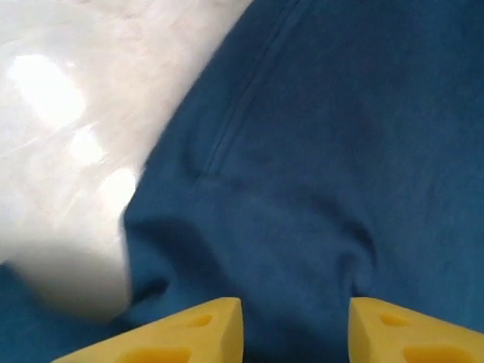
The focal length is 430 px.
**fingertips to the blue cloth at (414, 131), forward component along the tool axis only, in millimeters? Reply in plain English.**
Looking down the gripper's axis, the fingertips are behind the blue cloth at (414, 131) by 68 millimeters.

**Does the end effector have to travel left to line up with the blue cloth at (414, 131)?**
Nope.

